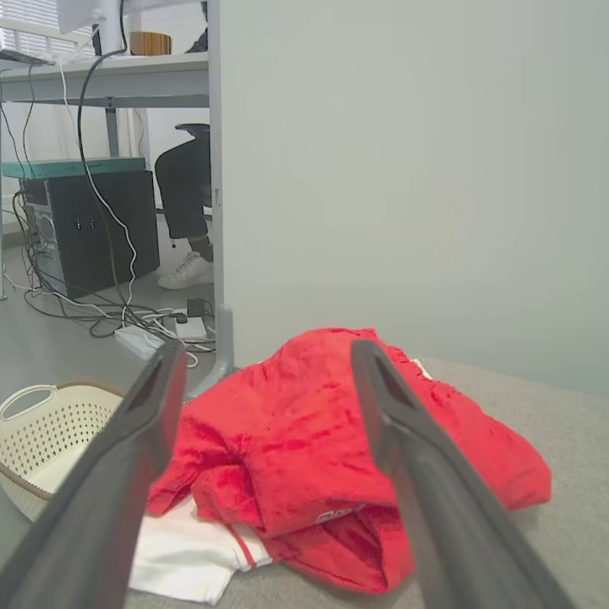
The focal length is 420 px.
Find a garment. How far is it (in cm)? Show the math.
Pixel: (182, 166)
Edge pixels: (182, 144), (182, 238)
Span in the image = 238 - 144 = 94 px
Real span ~ 37.3 cm
Depth = focal length * real span / span in the image = 420 * 37.3 / 94 = 166.7 cm
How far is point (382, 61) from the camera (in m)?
0.665
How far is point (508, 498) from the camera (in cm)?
25.4
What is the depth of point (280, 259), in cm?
87.1
